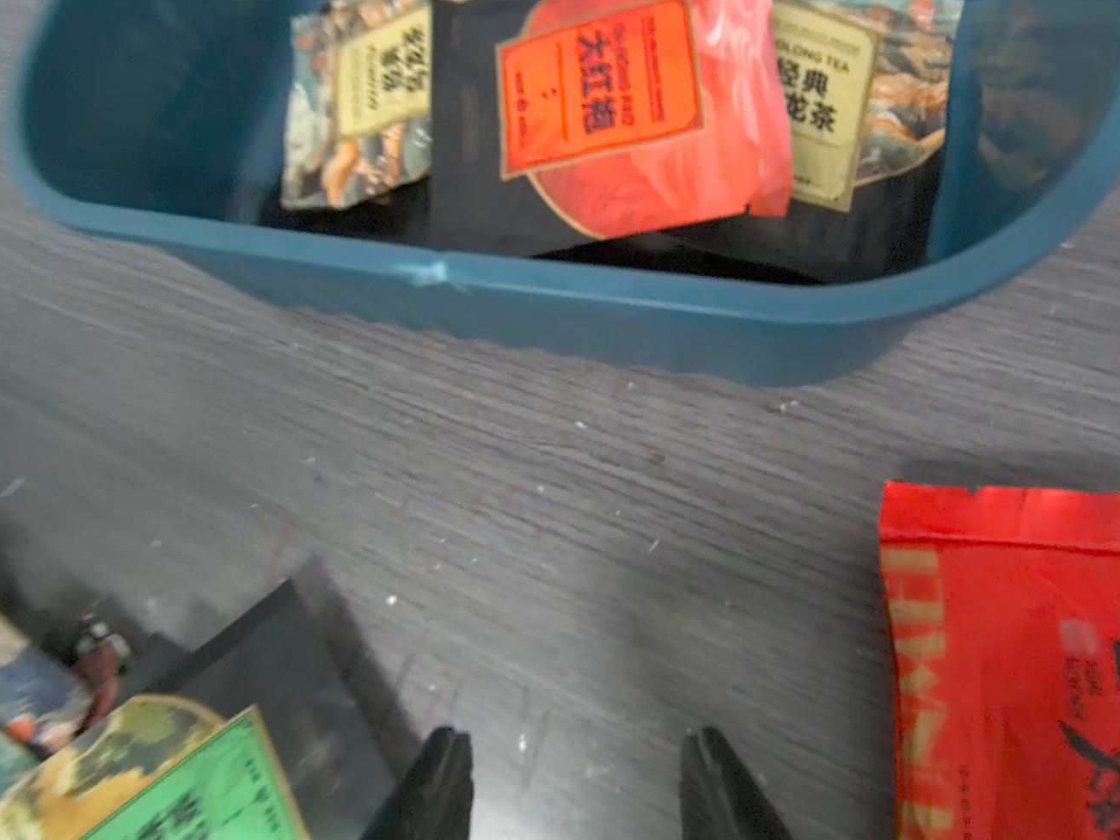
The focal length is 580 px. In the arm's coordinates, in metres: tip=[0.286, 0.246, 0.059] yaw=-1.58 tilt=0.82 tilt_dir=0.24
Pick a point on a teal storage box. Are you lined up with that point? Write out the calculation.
Teal storage box: pixel (149, 84)
Where the gripper would land if lowered straight down: (640, 716)
Gap right in the image ≈ -0.133 m
Gap up in the image ≈ 0.159 m
Image right, in the arm's axes = (cos(yaw), sin(yaw)) = (cos(-1.58), sin(-1.58)) = (-0.009, -1.000)
Image up, in the arm's axes = (-sin(yaw), cos(yaw)) = (1.000, -0.009)
Move = gap right × image right + gap up × image up = -0.133 × (-0.009, -1.000) + 0.159 × (1.000, -0.009) = (0.160, 0.132) m
Target = tip + move = (0.286, 0.246) + (0.160, 0.132) = (0.446, 0.378) m
Distance to move = √(0.160² + 0.132²) = 0.207 m
Lined up (within 0.02 m)? 0.207 ≥ 0.02, so no
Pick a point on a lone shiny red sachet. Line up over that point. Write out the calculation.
Lone shiny red sachet: pixel (1042, 709)
Where the gripper would land if lowered straight down: (640, 716)
Gap right in the image ≈ 0.080 m
Gap up in the image ≈ 0.006 m
Image right, in the arm's axes = (cos(yaw), sin(yaw)) = (cos(-1.58), sin(-1.58)) = (-0.009, -1.000)
Image up, in the arm's axes = (-sin(yaw), cos(yaw)) = (1.000, -0.009)
Move = gap right × image right + gap up × image up = 0.080 × (-0.009, -1.000) + 0.006 × (1.000, -0.009) = (0.005, -0.080) m
Target = tip + move = (0.286, 0.246) + (0.005, -0.080) = (0.291, 0.166) m
Distance to move = √(0.005² + (-0.080)²) = 0.080 m
Lined up before moving (within 0.02 m)? 0.080 ≥ 0.02, so no
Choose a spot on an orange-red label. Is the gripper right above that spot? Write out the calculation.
Orange-red label: pixel (602, 91)
Where the gripper would land if lowered straight down: (640, 716)
Gap right in the image ≈ 0.003 m
Gap up in the image ≈ 0.124 m
Image right, in the arm's axes = (cos(yaw), sin(yaw)) = (cos(-1.58), sin(-1.58)) = (-0.009, -1.000)
Image up, in the arm's axes = (-sin(yaw), cos(yaw)) = (1.000, -0.009)
Move = gap right × image right + gap up × image up = 0.003 × (-0.009, -1.000) + 0.124 × (1.000, -0.009) = (0.124, -0.004) m
Target = tip + move = (0.286, 0.246) + (0.124, -0.004) = (0.410, 0.242) m
Distance to move = √(0.124² + (-0.004)²) = 0.124 m
Lined up (within 0.02 m)? 0.124 ≥ 0.02, so no
